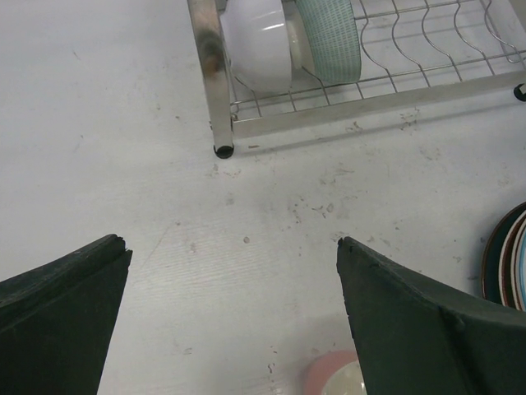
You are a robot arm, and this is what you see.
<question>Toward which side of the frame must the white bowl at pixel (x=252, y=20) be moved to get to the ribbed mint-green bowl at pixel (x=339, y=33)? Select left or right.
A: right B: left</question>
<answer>A</answer>
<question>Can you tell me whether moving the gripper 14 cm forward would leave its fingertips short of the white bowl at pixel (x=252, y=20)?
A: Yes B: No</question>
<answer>A</answer>
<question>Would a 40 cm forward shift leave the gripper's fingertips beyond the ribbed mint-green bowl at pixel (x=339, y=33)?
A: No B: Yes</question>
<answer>B</answer>
